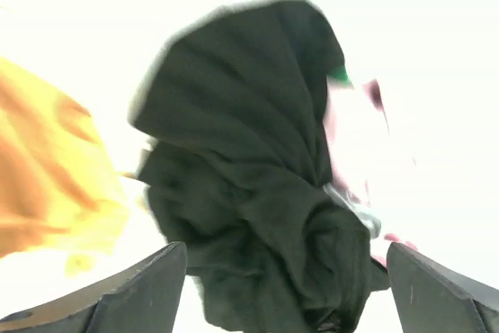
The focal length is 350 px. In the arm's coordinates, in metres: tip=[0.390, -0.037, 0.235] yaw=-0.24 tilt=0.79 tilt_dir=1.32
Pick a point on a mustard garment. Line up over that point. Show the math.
Mustard garment: pixel (62, 196)
Going straight down, the gripper lands at: (286, 223)
Gap right in the image ≈ -0.223 m
Gap up in the image ≈ 0.012 m
Image right, in the arm's axes = (cos(yaw), sin(yaw)) = (cos(-0.24), sin(-0.24)) = (0.971, -0.238)
Image up, in the arm's axes = (-sin(yaw), cos(yaw)) = (0.238, 0.971)
Move = gap right × image right + gap up × image up = -0.223 × (0.971, -0.238) + 0.012 × (0.238, 0.971) = (-0.214, 0.065) m
Target = tip + move = (0.390, -0.037) + (-0.214, 0.065) = (0.176, 0.028) m
Length of the move = √((-0.214)² + 0.065²) = 0.224 m
Lined up before the move (within 0.02 m)? 0.224 ≥ 0.02, so no
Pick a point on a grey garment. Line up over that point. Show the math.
Grey garment: pixel (342, 196)
Going straight down, the gripper lands at: (286, 223)
Gap right in the image ≈ 0.046 m
Gap up in the image ≈ 0.014 m
Image right, in the arm's axes = (cos(yaw), sin(yaw)) = (cos(-0.24), sin(-0.24)) = (0.971, -0.238)
Image up, in the arm's axes = (-sin(yaw), cos(yaw)) = (0.238, 0.971)
Move = gap right × image right + gap up × image up = 0.046 × (0.971, -0.238) + 0.014 × (0.238, 0.971) = (0.048, 0.003) m
Target = tip + move = (0.390, -0.037) + (0.048, 0.003) = (0.438, -0.034) m
Length of the move = √(0.048² + 0.003²) = 0.048 m
Lined up before the move (within 0.02 m)? 0.048 ≥ 0.02, so no
